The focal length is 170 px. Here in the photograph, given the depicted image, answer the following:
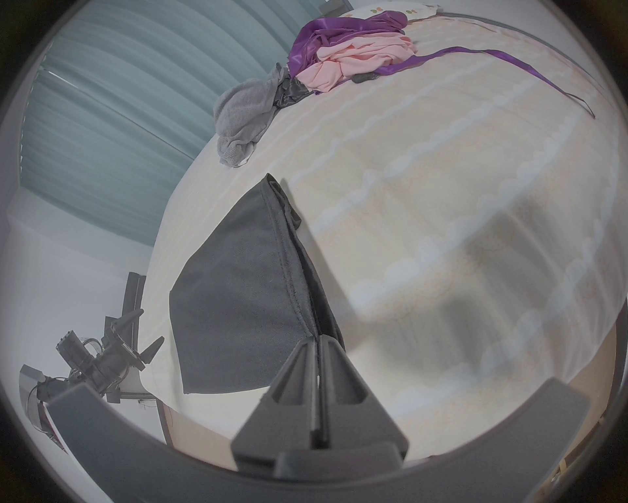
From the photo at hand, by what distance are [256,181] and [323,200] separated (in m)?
0.150

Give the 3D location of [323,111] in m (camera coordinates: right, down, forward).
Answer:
(0.016, -0.224, 0.225)

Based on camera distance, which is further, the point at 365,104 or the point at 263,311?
the point at 365,104

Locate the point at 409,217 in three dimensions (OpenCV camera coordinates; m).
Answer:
(0.070, -0.025, 0.112)

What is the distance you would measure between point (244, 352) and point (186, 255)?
33.4cm

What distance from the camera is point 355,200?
0.143 meters

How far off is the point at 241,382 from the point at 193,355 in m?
0.110

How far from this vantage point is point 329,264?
137 millimetres

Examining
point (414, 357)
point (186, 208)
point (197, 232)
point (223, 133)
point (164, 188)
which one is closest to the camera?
point (414, 357)

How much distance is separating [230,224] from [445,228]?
221mm

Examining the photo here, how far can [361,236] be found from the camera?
0.129 meters

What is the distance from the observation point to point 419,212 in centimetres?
10.9

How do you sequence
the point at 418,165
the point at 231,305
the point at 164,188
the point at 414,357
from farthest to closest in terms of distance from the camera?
the point at 164,188
the point at 231,305
the point at 418,165
the point at 414,357

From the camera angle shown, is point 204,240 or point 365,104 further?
point 204,240

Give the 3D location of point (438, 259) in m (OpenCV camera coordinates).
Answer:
(0.080, 0.005, 0.094)

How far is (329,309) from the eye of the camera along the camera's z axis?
0.375ft

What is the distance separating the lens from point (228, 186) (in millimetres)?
322

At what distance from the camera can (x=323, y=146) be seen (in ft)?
0.627

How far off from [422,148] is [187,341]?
368mm

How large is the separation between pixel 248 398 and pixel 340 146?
0.952ft

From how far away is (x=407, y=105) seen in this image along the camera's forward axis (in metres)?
0.142

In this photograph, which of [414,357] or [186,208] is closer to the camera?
[414,357]

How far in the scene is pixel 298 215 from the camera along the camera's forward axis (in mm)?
172
